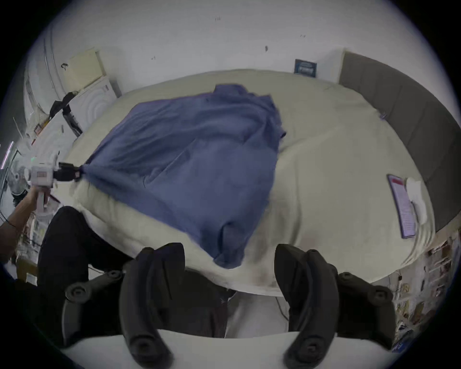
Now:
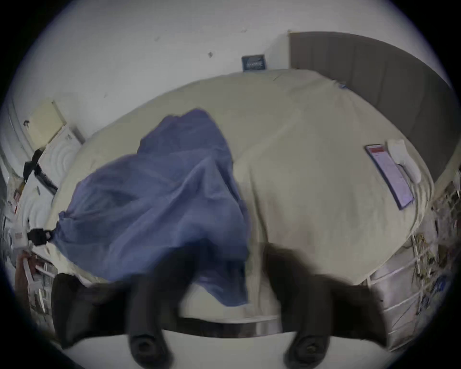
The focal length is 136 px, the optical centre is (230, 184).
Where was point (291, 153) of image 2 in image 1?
[329, 157]
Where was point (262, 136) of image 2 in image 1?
[308, 135]
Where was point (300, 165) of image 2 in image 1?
[334, 168]
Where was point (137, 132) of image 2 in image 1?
[186, 98]
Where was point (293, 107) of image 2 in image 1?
[337, 120]
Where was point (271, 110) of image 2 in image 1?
[319, 116]
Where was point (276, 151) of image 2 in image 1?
[318, 150]
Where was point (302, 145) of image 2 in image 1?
[339, 153]
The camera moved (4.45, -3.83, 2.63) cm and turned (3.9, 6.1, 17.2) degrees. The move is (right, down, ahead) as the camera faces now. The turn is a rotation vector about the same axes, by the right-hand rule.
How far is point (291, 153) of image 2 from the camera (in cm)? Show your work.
Match in image 1: (329, 157)
Lens distortion: too large to triangulate
Depth by eye ~ 22.4 cm
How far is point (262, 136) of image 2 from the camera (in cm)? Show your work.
Match in image 1: (308, 135)
Lens distortion: too large to triangulate
Depth by eye ~ 25.8 cm
